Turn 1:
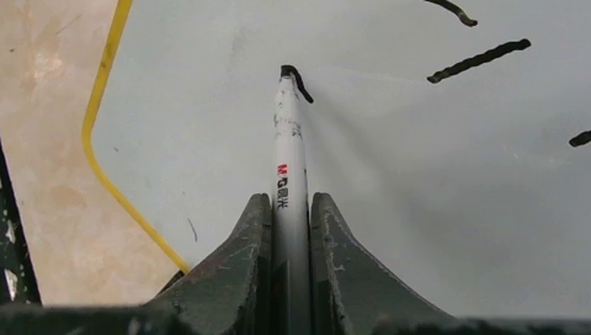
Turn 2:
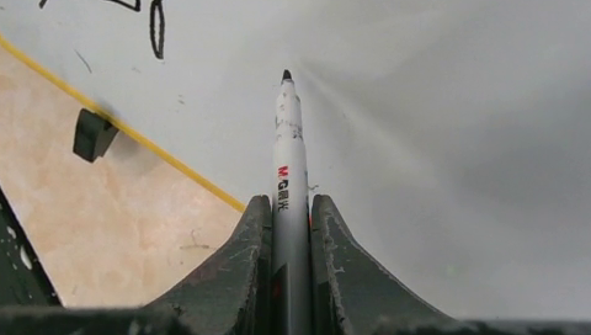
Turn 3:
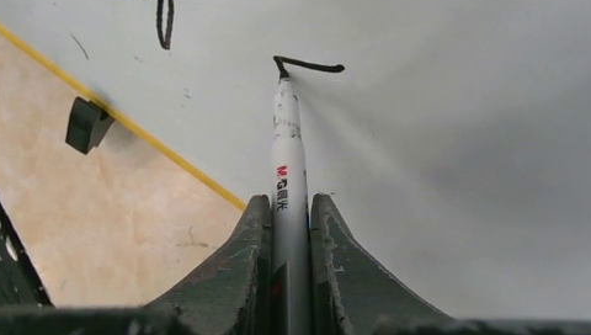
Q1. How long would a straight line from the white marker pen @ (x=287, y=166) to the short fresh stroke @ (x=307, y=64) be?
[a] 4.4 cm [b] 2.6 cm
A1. [a]

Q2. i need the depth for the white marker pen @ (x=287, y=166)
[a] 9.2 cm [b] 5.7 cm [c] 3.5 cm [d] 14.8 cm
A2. [d]

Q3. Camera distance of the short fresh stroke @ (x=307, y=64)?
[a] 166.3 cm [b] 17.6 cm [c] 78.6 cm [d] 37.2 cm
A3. [b]

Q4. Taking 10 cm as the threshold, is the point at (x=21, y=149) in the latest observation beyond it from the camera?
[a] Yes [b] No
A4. [a]

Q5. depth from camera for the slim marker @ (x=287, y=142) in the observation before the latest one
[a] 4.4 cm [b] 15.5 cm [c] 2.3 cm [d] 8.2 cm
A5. [b]

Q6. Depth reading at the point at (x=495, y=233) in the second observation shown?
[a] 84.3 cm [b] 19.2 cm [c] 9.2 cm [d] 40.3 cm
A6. [b]

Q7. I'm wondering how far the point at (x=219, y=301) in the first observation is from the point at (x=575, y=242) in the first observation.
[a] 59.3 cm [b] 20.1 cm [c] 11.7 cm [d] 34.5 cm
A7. [c]

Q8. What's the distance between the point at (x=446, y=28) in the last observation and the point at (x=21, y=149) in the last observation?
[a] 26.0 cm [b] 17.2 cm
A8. [a]

